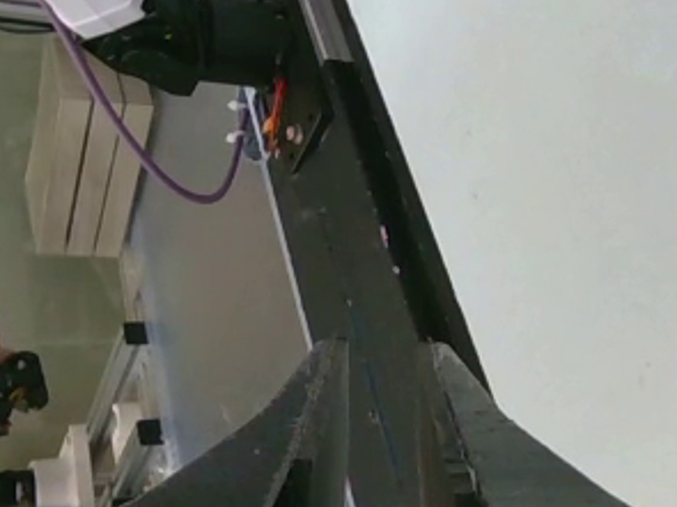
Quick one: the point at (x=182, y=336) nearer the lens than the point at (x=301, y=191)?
no
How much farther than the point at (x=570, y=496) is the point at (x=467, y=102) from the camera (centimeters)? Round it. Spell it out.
thirty-nine centimetres
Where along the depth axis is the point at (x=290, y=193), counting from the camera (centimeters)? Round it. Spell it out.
sixty-six centimetres
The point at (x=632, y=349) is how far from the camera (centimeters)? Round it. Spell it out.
thirty-six centimetres
